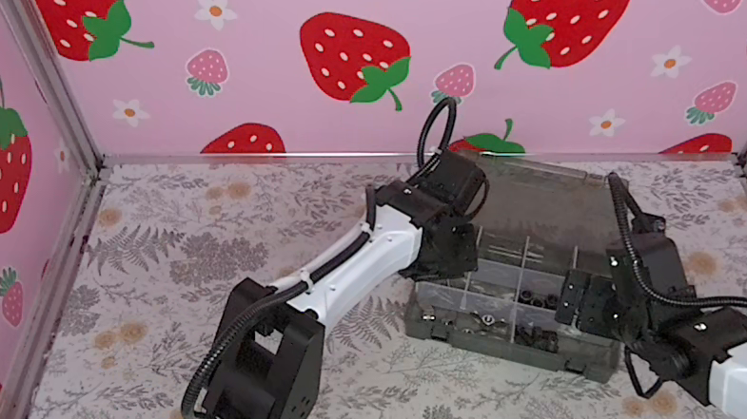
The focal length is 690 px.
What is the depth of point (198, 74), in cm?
113.8
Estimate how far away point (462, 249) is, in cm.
90.9
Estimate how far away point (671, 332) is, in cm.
62.0
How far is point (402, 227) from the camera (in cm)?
71.3
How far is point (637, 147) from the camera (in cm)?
127.5
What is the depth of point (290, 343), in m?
0.586
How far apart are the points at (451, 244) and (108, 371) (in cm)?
51.8
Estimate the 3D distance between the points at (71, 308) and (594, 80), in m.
0.901
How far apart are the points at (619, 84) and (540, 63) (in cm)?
14.9
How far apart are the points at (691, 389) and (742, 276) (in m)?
0.557
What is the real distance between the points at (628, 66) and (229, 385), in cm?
84.4
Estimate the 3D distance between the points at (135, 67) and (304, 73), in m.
0.268
